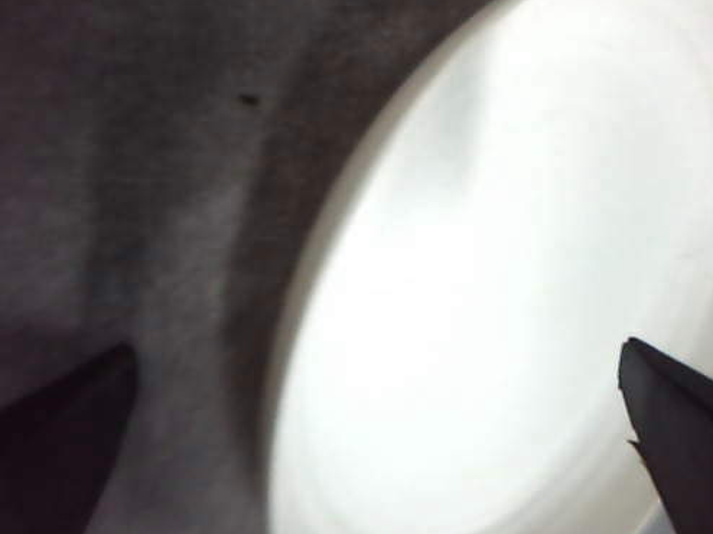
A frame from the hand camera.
**Is the gripper going to be short of the white plate at (543, 273) even after moving 0.1 m in the direction it points? Write 1 for yes and 0 for no.**
0

**Is the gripper pointing at the white plate at (543, 273) tightly enough, meaning within 0.02 m? Write 1 for yes and 0 for no.**
0

